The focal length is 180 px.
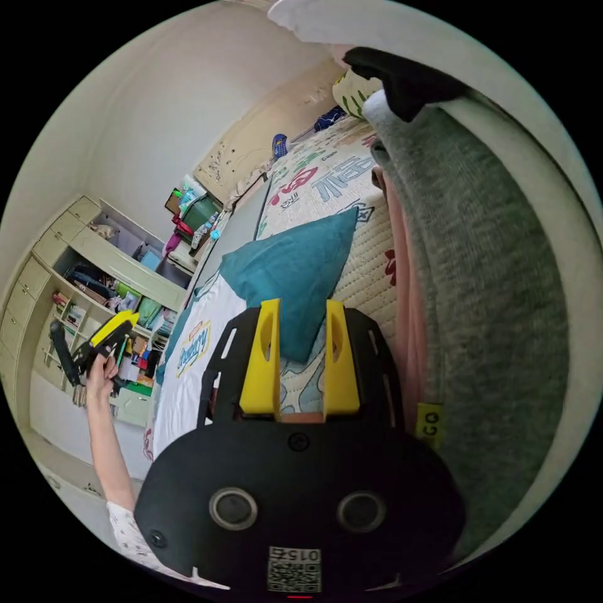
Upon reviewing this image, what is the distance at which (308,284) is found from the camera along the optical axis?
273mm

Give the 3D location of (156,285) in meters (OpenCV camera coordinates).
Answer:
(-2.789, -0.367, 2.689)

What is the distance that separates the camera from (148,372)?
2345 mm

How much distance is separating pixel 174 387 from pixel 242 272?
0.478 meters

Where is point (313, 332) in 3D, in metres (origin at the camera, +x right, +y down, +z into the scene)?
(0.016, 0.037, 0.236)

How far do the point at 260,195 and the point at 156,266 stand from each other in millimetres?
3258

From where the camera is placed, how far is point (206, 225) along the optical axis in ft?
6.924

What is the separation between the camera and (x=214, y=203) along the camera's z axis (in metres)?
2.353

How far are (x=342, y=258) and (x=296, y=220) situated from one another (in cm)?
25.3

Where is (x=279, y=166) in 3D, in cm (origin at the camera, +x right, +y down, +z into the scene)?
(-20.4, -127.6, 133.1)

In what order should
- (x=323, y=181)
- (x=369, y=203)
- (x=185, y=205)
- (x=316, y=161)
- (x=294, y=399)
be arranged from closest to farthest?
(x=294, y=399)
(x=369, y=203)
(x=323, y=181)
(x=316, y=161)
(x=185, y=205)

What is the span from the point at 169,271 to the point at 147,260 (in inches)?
21.32

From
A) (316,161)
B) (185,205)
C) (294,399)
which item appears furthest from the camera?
(185,205)

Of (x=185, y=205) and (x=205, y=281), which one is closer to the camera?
(x=205, y=281)

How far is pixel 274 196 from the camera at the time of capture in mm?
748

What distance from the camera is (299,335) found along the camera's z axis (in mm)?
242

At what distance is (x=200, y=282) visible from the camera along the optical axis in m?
0.893

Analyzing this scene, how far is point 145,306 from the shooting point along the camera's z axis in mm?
2456

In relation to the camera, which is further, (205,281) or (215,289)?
(205,281)

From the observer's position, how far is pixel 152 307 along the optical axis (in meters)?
2.574

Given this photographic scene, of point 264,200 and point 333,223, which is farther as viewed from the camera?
point 264,200

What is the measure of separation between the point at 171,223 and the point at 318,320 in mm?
3629

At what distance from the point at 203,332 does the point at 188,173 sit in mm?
2938
